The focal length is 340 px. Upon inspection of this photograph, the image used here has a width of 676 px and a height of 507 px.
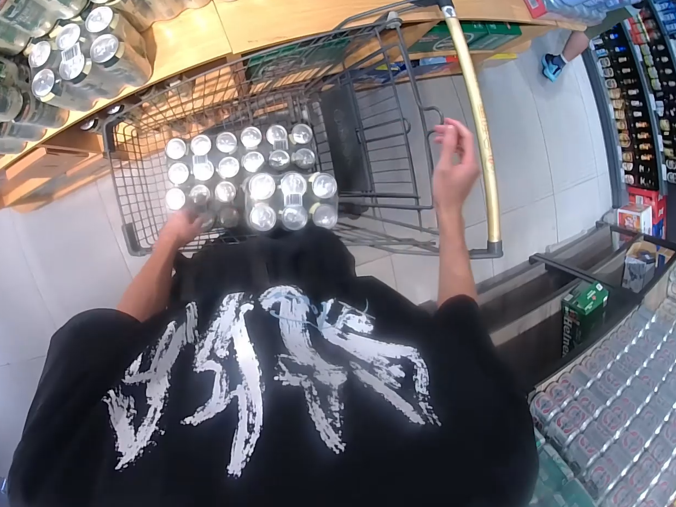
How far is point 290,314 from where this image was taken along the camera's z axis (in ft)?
1.16

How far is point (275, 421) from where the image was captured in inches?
8.62

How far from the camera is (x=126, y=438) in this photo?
7.03 inches

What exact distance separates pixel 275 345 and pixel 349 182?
1.977 ft

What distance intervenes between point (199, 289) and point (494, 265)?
5.081ft

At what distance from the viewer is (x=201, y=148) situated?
75.6 centimetres

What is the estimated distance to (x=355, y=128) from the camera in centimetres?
73.6

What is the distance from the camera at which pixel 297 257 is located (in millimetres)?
516

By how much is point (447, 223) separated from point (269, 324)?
0.32m

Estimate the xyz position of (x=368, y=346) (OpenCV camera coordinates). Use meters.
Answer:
(0.035, 0.099, 0.352)

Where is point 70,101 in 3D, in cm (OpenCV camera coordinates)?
(-46.6, -29.3, 41.9)

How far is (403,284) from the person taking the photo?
1481 millimetres

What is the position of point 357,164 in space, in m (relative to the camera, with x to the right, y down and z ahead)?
(0.051, -0.208, 0.780)

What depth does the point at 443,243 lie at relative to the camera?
1.652 ft

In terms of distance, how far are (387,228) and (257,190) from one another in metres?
0.92

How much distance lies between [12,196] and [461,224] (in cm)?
132.3

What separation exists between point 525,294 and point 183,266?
60.94 inches

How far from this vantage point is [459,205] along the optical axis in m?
0.49
